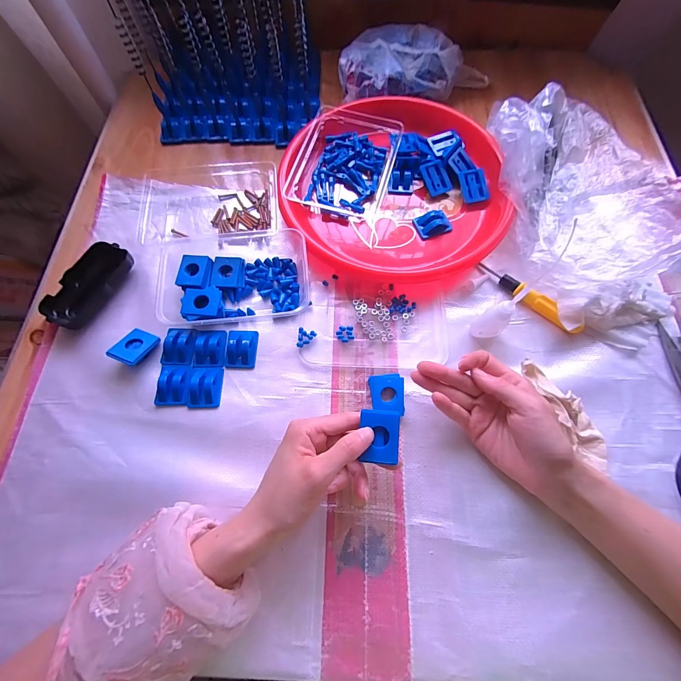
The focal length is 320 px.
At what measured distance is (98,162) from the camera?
18.76 inches

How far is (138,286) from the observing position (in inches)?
15.57

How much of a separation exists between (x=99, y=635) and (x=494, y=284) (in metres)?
0.478

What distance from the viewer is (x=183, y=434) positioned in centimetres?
32.9

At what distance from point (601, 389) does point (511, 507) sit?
16.4 centimetres

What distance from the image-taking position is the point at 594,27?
0.522m

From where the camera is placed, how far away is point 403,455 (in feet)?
1.059

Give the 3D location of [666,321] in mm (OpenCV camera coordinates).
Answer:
(377, -22, 368)

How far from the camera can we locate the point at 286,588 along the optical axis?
284 mm

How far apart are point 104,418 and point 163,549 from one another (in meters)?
0.176

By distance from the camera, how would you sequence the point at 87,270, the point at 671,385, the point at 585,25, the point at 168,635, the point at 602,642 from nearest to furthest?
the point at 168,635
the point at 602,642
the point at 671,385
the point at 87,270
the point at 585,25

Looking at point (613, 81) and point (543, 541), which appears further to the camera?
point (613, 81)

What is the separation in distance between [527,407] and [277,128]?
0.499 meters

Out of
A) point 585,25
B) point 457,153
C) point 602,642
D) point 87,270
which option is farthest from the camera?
point 585,25

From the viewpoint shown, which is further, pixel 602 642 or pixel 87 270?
pixel 87 270

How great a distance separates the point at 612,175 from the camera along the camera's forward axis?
384 millimetres

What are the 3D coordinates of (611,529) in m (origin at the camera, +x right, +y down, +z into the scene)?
(0.224, 0.157, 0.264)

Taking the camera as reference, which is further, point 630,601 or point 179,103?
point 179,103

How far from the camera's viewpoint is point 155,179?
449 mm

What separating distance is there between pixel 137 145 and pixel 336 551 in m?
0.614

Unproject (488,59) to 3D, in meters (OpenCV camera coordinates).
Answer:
(0.262, -0.498, 0.564)

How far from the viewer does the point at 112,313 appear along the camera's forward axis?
1.255 feet

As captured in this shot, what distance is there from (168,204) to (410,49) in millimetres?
426
